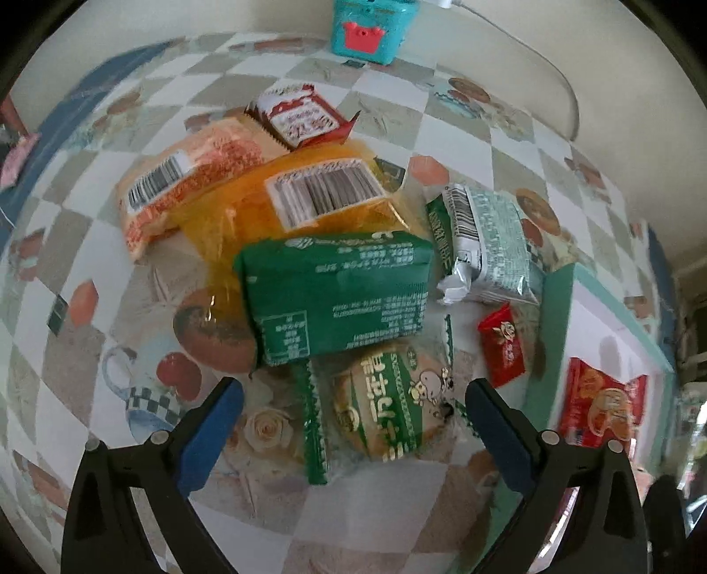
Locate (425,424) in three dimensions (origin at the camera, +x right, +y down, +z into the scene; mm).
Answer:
(30, 50, 101)

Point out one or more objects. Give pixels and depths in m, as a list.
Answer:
- round green-wrapped cake [389,411]: 0.101 m

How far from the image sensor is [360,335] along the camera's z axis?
4.10 inches

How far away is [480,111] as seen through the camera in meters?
0.207

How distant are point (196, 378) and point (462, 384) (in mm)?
133

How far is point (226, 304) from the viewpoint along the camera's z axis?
123mm

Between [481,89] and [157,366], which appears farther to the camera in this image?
[481,89]

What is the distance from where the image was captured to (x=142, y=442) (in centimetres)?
9.5

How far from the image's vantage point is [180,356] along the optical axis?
112 mm

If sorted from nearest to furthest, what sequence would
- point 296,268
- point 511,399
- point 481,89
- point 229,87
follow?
point 296,268, point 511,399, point 229,87, point 481,89

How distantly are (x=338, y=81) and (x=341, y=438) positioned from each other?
10.69 inches

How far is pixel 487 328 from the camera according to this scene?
0.125m

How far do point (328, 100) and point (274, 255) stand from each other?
0.171 metres

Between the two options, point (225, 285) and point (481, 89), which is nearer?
point (225, 285)

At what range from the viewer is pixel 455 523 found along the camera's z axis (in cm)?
10.8

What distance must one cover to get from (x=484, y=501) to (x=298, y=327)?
0.481ft

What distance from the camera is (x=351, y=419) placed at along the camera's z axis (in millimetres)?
99

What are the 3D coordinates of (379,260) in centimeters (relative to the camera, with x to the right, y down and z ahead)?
(1.0, -1.5, 9.5)
